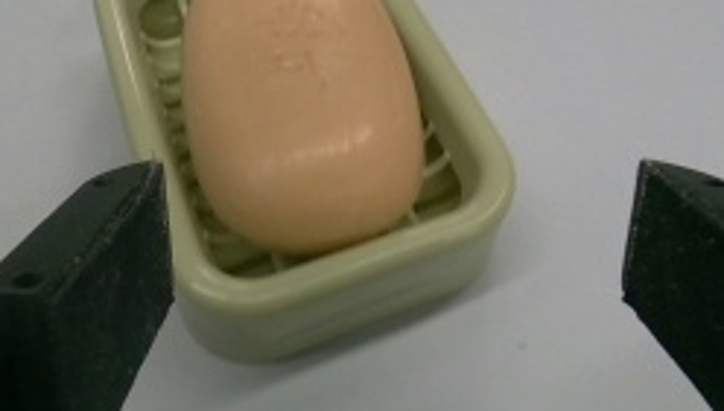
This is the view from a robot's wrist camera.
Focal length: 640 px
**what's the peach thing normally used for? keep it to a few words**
washing hands or body

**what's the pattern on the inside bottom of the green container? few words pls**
raised ribs with gaps between

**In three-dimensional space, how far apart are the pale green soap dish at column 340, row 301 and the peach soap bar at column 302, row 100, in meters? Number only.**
0.046

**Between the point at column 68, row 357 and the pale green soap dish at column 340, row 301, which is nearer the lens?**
point at column 68, row 357

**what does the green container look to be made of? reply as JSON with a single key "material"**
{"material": "plastic"}

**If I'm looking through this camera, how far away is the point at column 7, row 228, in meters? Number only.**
0.169

